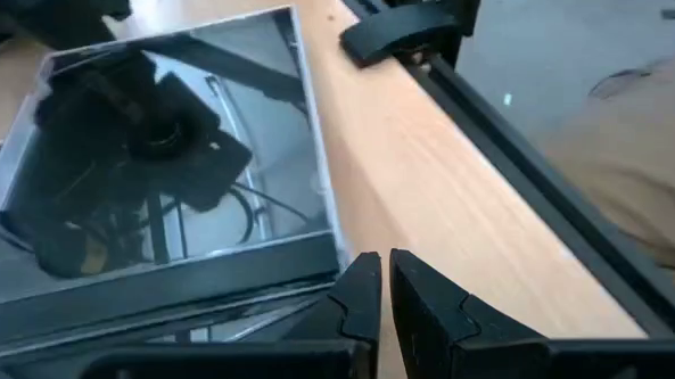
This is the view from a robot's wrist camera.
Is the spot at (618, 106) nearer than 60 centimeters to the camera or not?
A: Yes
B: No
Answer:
A
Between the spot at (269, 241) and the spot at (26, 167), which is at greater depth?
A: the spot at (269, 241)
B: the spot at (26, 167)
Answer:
B
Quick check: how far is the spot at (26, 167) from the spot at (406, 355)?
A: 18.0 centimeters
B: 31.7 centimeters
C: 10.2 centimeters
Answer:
A
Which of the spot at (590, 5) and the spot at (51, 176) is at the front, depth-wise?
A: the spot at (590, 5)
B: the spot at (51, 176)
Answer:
B
